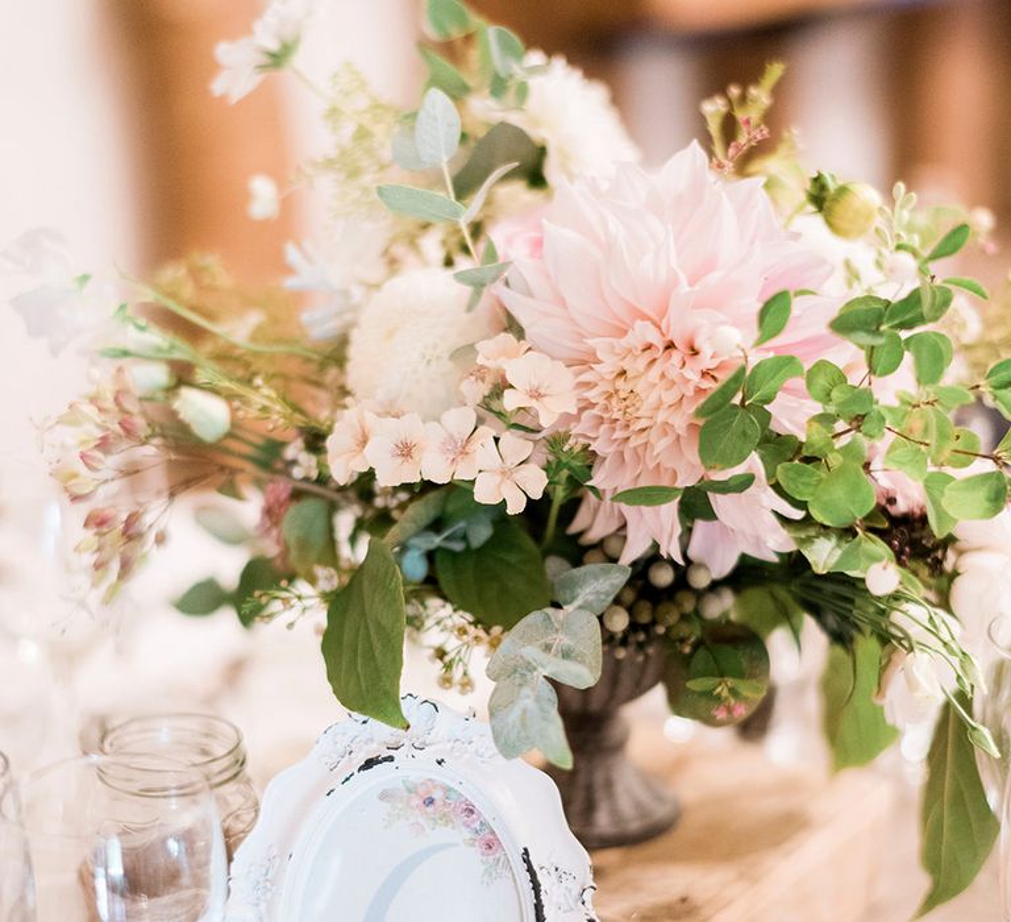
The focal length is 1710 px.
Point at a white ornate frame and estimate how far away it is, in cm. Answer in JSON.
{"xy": [440, 756], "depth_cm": 81.4}
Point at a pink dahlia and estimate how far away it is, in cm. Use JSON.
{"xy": [668, 337], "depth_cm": 77.9}
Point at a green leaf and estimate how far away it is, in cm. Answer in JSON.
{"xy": [953, 813], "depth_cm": 85.7}
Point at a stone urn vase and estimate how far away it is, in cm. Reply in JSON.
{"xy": [606, 761], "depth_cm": 98.8}
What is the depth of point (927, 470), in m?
0.788
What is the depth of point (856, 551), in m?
0.795
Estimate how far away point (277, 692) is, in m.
1.208
